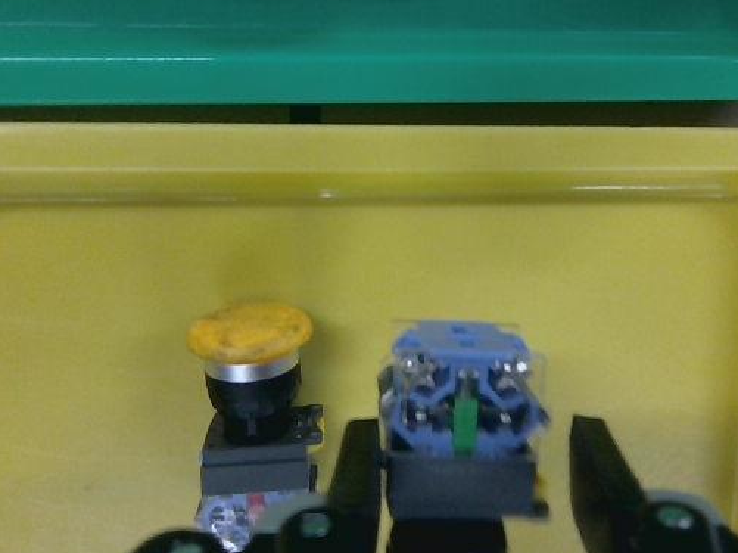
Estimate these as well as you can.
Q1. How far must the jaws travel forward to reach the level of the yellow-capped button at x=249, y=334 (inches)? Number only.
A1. 1.9

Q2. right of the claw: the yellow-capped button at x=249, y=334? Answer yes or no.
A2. No.

